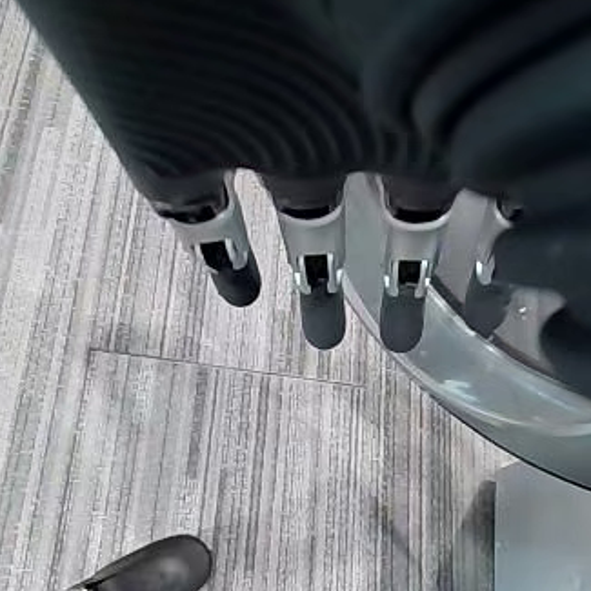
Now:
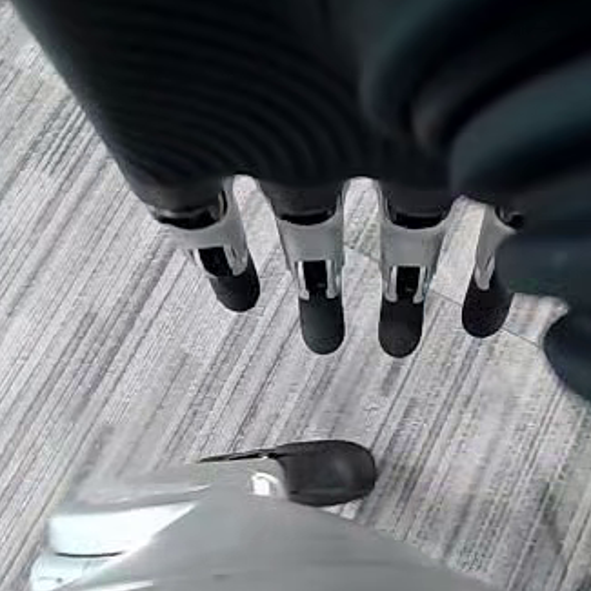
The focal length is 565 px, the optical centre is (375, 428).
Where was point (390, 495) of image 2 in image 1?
[234, 569]
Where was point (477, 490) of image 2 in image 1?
[315, 529]
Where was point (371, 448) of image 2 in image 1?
[199, 533]
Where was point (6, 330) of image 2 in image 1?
out of view
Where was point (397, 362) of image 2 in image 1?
[195, 442]
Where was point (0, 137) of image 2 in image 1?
out of view
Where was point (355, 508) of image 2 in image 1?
out of view
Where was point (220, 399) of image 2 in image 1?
[19, 547]
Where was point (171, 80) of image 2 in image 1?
on the gripper
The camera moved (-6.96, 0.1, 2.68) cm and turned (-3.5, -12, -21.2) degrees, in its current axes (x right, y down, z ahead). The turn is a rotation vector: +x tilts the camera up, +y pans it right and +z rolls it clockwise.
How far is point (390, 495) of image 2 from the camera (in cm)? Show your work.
Match in image 1: (234, 569)
Lens distortion: small
With the camera's turn undone = (234, 569) rotated by (3.5, 12, 21.2) degrees = (321, 493)
Shift in x = 321 - 390 = -69 px
Pixels from centre = 321 - 375 = -54 px
Depth = (focal length * move right - pixels from centre * move ahead) / shift = (565 * (-6.96) - (-54) * 2.68) / (-69) = (-3932.4 - (-144.72)) / (-69) = -3787.68 / (-69) = 54.9 cm
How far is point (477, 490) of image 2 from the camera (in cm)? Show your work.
Match in image 1: (315, 529)
Lens distortion: small
With the camera's turn undone = (315, 529) rotated by (3.5, 12, 21.2) degrees = (405, 487)
Shift in x = 405 - 477 = -72 px
Pixels from centre = 405 - 375 = 30 px
Depth = (focal length * move right - pixels from centre * move ahead) / shift = (565 * (-6.96) - 30 * 2.68) / (-72) = (-3932.4 - 80.4) / (-72) = -4012.8 / (-72) = 55.7 cm
